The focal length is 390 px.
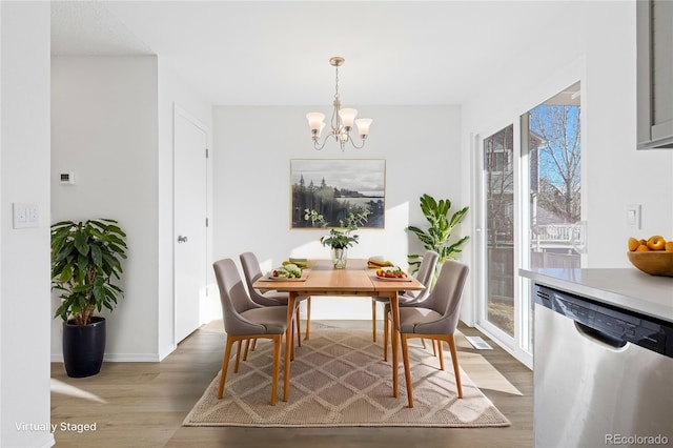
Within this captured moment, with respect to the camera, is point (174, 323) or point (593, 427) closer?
point (593, 427)

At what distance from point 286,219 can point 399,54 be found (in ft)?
7.56

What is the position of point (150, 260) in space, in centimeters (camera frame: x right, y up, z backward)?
(-155, -30, -325)

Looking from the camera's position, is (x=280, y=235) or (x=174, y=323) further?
(x=280, y=235)

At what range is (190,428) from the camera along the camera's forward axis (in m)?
2.16

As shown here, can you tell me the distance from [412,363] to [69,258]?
2702 millimetres

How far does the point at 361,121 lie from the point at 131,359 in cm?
273

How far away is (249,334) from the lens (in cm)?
248

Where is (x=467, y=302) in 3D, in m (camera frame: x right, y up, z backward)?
(1.48, -0.88, -4.38)

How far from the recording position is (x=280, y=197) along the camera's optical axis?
15.5 ft

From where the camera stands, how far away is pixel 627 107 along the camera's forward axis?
1952 millimetres

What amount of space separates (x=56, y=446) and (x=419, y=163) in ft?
13.4

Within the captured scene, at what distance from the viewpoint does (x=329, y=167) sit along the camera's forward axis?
4.71 meters

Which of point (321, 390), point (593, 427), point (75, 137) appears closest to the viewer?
point (593, 427)

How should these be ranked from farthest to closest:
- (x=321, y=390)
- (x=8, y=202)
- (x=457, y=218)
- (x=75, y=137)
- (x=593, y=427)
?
(x=457, y=218), (x=75, y=137), (x=321, y=390), (x=8, y=202), (x=593, y=427)

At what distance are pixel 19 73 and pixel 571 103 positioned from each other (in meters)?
3.13

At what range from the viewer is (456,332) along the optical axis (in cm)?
406

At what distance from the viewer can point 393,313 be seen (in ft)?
8.04

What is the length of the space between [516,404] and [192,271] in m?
3.17

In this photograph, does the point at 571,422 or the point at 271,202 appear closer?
the point at 571,422

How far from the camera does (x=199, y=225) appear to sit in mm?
4254

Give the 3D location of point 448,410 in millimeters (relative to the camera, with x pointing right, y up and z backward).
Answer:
(673, -1122, -2332)

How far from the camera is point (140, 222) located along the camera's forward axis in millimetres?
3236
